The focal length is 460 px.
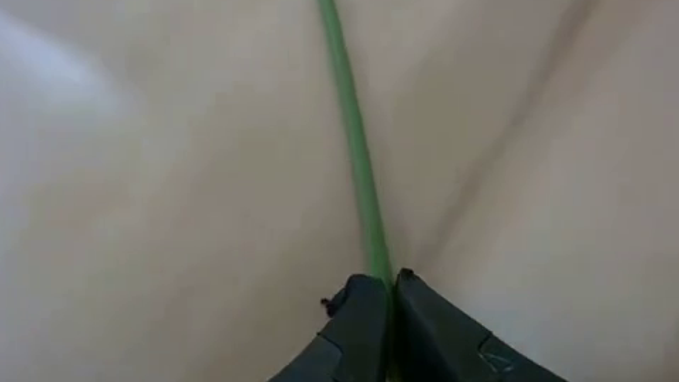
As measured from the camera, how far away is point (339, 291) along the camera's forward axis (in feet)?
0.34

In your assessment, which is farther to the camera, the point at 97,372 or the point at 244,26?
the point at 244,26

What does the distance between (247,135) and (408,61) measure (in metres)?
0.05

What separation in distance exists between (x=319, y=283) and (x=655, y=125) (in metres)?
0.09

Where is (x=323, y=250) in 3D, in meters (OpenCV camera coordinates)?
(-0.004, 0.014, 0.108)

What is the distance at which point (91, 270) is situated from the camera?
11.3 cm

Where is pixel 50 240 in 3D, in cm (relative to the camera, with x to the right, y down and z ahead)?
(-7.3, 1.3, 11.6)

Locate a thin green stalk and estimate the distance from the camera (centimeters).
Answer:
(349, 112), 11.7 centimeters

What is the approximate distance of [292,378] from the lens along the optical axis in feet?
0.20

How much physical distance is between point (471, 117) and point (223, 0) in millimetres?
76

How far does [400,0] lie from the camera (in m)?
0.13

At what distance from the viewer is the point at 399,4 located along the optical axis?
0.12 meters

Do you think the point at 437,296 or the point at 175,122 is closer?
the point at 437,296

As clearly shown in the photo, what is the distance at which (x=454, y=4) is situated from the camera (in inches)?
4.85

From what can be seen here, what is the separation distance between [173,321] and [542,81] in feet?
0.35

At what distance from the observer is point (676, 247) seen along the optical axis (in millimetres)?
99

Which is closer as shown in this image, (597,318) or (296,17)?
(597,318)

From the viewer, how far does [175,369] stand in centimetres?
10.3
